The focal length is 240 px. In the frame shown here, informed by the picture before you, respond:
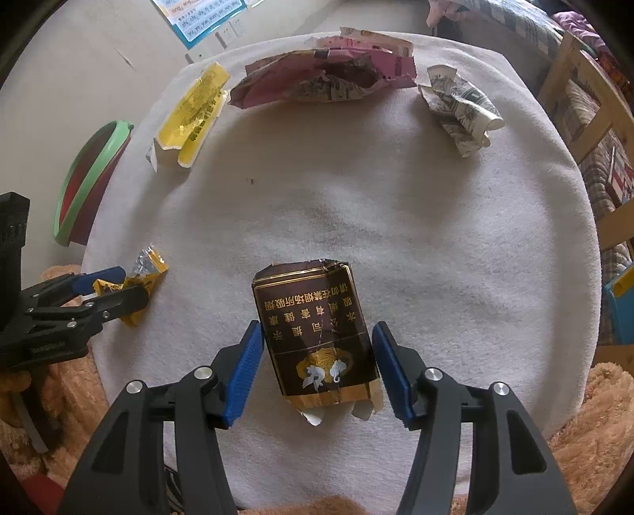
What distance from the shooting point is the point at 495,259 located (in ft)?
0.40

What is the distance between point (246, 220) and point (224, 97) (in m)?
0.17

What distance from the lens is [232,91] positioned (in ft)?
0.48

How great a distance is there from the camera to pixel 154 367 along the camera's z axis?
156 mm

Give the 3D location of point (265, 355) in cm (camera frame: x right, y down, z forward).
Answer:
(-3.1, 5.4, 14.0)

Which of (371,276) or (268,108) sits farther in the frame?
(268,108)

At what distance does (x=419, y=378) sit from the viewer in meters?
0.07

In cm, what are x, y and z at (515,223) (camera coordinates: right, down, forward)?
(13.5, -3.0, 12.3)

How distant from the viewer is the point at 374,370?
105 millimetres

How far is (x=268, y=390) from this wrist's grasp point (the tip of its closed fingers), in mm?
50

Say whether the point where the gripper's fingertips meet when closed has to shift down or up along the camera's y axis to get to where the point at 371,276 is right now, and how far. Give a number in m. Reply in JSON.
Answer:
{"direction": "up", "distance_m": 0.031}

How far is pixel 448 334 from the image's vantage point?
4.74 inches

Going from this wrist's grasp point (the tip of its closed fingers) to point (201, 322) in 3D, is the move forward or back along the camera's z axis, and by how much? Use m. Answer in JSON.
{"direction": "forward", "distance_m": 0.026}

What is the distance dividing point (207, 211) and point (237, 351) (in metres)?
0.13

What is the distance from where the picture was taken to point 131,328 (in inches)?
6.70

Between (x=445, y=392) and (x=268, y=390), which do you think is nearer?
(x=445, y=392)

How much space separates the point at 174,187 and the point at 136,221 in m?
0.06

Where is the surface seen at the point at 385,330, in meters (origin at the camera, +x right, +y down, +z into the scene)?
(0.031, 0.028, 0.104)

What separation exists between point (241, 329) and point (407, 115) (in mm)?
202

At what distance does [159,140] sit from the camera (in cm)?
15.1

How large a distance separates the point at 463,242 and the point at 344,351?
97 millimetres

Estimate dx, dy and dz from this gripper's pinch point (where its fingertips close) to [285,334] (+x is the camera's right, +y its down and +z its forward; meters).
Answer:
(-0.015, -0.007, -0.023)

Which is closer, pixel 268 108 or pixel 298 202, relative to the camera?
pixel 298 202

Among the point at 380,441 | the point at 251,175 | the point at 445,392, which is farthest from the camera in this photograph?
the point at 251,175

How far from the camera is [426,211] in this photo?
5.46 inches

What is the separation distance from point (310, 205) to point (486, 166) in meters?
0.14

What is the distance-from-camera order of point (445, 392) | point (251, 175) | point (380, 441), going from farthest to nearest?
1. point (251, 175)
2. point (380, 441)
3. point (445, 392)
